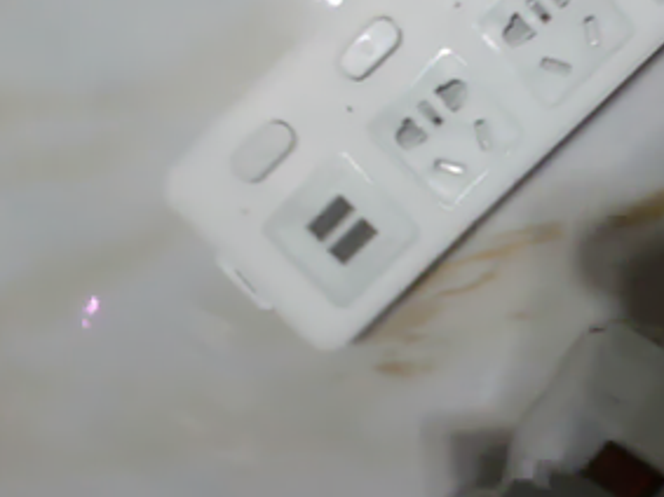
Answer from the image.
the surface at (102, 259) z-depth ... 350 mm
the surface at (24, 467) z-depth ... 360 mm
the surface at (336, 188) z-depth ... 305 mm
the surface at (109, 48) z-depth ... 342 mm
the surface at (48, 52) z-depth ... 345 mm
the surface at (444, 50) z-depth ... 297 mm
